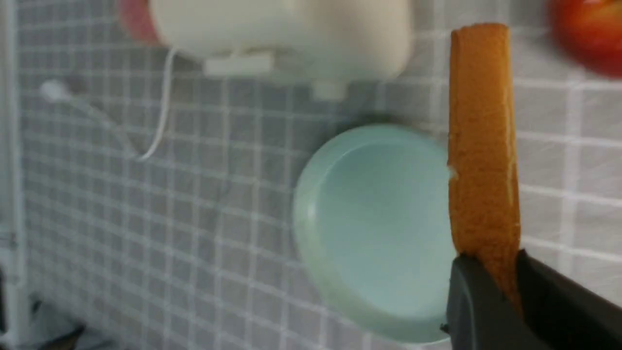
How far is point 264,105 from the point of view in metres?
0.475

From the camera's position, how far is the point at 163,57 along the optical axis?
578 mm

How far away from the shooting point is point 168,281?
1.950ft

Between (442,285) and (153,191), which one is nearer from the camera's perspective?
(442,285)

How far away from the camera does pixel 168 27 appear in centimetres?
30.7

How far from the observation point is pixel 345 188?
1.342 feet

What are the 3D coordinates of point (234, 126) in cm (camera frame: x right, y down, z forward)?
(-9.8, -6.5, 50.4)

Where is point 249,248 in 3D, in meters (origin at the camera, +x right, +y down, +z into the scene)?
(-0.081, 0.074, 0.499)

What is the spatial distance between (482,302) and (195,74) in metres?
0.513

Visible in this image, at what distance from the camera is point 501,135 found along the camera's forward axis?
0.403 ft

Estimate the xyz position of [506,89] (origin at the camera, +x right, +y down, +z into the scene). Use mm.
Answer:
(54, -27, 128)

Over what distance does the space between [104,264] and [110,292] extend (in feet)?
0.147

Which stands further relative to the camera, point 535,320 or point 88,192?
point 88,192

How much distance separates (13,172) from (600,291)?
0.992m

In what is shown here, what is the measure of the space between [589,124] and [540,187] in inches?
2.07

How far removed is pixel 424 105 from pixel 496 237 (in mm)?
269

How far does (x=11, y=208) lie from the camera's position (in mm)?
895

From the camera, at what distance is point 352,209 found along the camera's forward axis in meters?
0.407

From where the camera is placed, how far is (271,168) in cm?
47.4

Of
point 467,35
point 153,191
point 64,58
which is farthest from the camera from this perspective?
point 64,58

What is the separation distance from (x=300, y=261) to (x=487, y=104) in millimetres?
350

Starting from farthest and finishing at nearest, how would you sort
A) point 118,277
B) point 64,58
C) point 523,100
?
point 64,58 → point 118,277 → point 523,100

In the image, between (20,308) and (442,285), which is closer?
(442,285)
